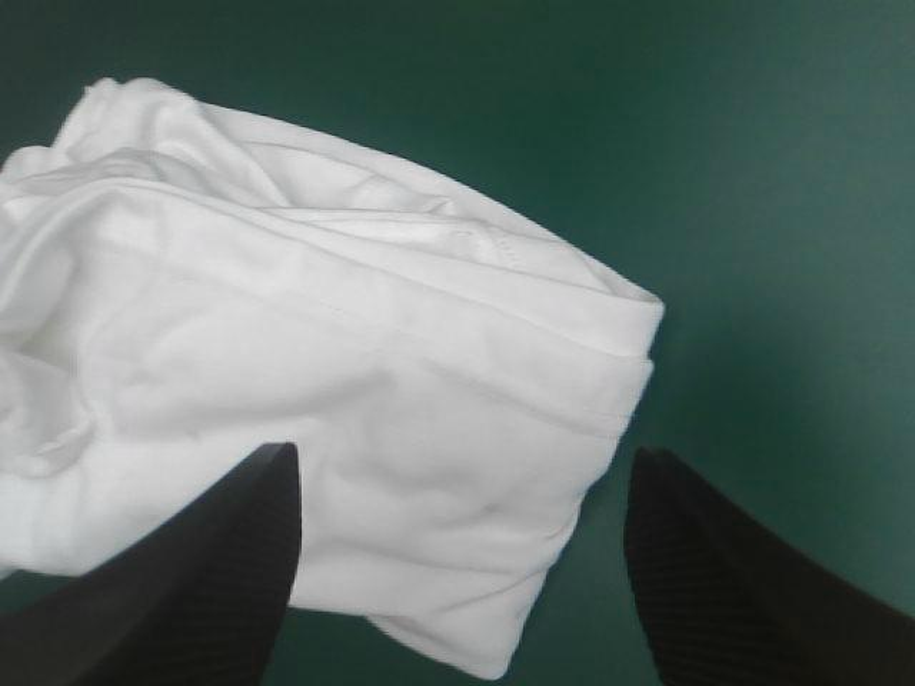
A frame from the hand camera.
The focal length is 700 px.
the T-shirt at (356, 345) left or right of hand: left
remaining stroke from fingertips to the T-shirt at (356, 345) (cm): 8.6
